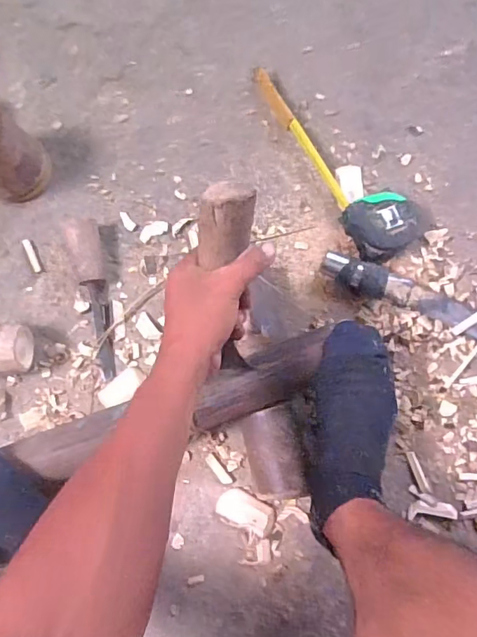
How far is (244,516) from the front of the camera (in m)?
0.573

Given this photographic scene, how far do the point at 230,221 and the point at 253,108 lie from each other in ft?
1.102

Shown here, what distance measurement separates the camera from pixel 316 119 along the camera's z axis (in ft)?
2.252

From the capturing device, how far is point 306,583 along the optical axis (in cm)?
55.5

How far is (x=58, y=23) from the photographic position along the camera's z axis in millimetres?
707

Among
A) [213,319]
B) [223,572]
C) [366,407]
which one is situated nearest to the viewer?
[213,319]

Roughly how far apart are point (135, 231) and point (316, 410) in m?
0.340

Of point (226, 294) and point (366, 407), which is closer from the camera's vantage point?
point (226, 294)

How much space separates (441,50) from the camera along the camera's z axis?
70.6cm

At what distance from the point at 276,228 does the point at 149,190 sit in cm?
18.0

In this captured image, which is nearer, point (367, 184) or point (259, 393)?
point (259, 393)

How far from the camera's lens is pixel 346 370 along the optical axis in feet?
1.662

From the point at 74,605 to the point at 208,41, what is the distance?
702 mm

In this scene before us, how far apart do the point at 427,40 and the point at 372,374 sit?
1.623 ft

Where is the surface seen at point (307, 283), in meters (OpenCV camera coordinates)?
(0.088, -0.043, 0.636)

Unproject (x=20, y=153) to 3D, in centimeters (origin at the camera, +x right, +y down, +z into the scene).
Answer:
(-26.5, -19.7, 60.8)

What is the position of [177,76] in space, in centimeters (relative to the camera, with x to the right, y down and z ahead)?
(-8.3, -32.6, 69.8)

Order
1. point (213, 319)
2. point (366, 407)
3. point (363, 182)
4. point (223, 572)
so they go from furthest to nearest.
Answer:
point (363, 182)
point (223, 572)
point (366, 407)
point (213, 319)

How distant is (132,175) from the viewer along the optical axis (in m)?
0.677

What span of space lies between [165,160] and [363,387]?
15.95 inches

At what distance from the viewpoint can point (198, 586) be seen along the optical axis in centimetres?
55.9

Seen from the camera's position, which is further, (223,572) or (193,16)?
(193,16)

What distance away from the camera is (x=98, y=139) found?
68.1 cm
